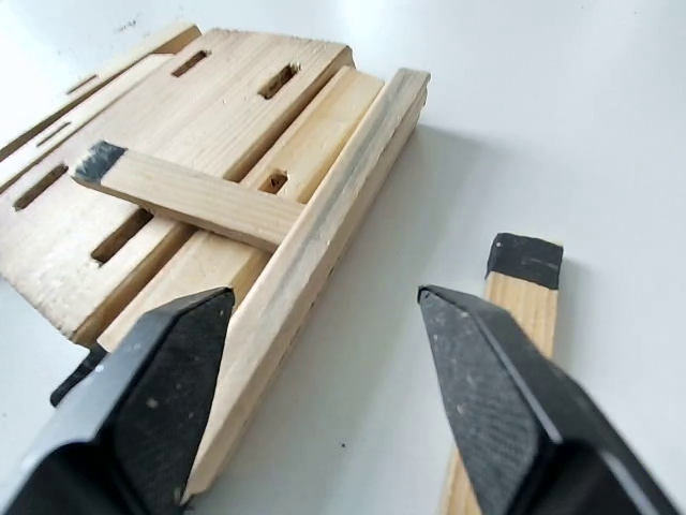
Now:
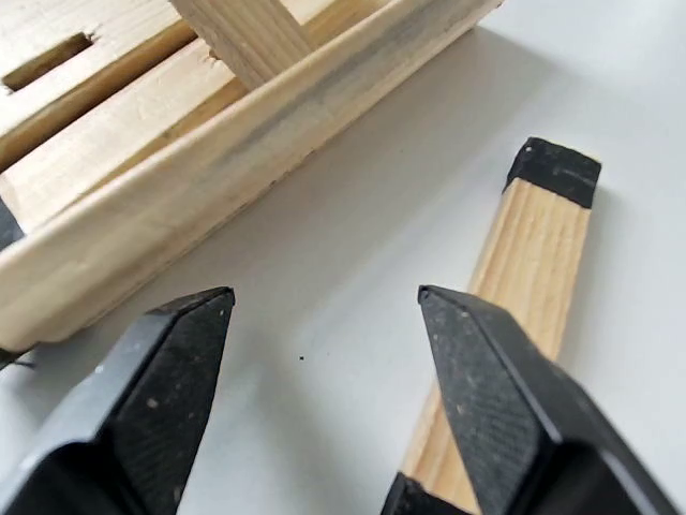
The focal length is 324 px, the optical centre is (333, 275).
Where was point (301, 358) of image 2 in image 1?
[343, 446]
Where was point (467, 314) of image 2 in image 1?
on the gripper
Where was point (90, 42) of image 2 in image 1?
[151, 214]
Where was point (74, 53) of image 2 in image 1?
[141, 224]
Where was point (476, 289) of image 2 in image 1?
hidden
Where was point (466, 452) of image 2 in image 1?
on the gripper
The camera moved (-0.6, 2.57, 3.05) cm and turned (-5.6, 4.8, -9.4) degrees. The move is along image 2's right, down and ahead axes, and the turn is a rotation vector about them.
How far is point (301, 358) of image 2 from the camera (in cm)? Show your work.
Match in image 1: (343, 446)
Lens distortion: small
With the camera's turn undone = (343, 446) rotated by (5.6, -4.8, 9.4) degrees = (292, 405)
Shift in y = 405 - 358 = 47 px
Pixels from centre = 405 - 275 = 130 px
Depth = (focal length · move down - pixels from centre · move ahead) / shift = (324 · 2.57 - 130 · 3.05) / 47 = (832.68 - 396.5) / 47 = 436.18 / 47 = 9.3 cm
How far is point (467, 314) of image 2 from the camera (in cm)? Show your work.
Match in image 1: it moves with the camera, so can't triangulate
Estimated depth ≈ 7.0 cm
